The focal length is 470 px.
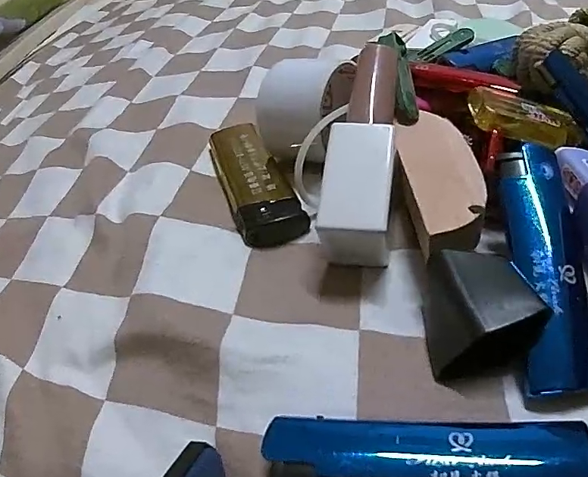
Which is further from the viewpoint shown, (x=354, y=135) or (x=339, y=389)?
(x=354, y=135)

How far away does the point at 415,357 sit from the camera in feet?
0.405

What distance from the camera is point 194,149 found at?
224 millimetres

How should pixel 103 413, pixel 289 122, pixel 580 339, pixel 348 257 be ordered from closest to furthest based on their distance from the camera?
pixel 580 339 < pixel 103 413 < pixel 348 257 < pixel 289 122

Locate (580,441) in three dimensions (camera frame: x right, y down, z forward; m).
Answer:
(0.064, 0.045, 0.084)

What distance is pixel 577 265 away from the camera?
4.53 inches

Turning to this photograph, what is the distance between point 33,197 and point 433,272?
214 millimetres

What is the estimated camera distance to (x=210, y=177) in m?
0.205

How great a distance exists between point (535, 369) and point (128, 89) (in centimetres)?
30.5

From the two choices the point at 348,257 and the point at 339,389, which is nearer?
the point at 339,389

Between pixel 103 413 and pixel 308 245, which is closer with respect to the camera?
pixel 103 413

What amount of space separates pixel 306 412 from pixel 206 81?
0.771 ft

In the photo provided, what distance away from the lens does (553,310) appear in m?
0.104

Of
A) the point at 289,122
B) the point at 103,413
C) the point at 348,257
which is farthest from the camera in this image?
the point at 289,122

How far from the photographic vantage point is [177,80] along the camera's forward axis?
0.300 meters

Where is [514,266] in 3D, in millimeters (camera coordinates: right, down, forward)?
(59, 7, 115)

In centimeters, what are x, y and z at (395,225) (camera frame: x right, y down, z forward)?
(3.4, -0.5, 15.8)

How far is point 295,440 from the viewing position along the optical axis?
0.102 metres

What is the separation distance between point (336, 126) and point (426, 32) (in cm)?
14.6

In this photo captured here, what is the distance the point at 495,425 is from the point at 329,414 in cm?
4.3

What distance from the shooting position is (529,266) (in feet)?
0.388

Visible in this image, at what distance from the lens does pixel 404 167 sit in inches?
5.96

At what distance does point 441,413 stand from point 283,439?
0.041 metres
